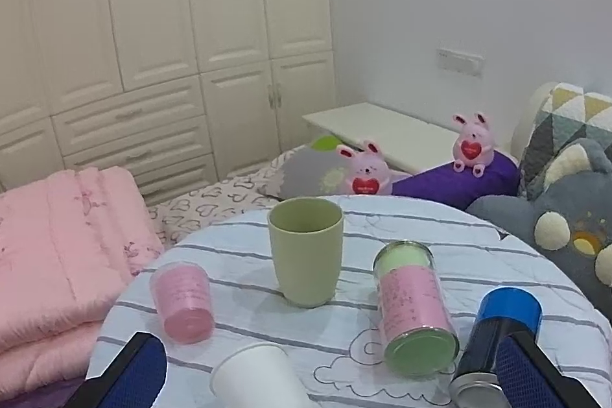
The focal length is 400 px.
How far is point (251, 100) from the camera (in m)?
2.091
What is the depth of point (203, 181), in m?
2.125
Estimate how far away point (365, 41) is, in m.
1.914
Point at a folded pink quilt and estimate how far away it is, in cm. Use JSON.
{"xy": [7, 274], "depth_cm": 75.9}
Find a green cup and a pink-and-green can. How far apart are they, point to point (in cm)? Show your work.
Green cup: at (306, 250), depth ≈ 39.0 cm
Pink-and-green can: at (412, 310), depth ≈ 33.0 cm
Difference across the image ≈ 10.4 cm
Depth difference = 39.0 − 33.0 = 6.0 cm
Distance = √(difference across the image² + depth difference²) = √(10.4² + 6.0²) = 12.0 cm
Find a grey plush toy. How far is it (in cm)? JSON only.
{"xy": [597, 229], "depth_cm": 74.8}
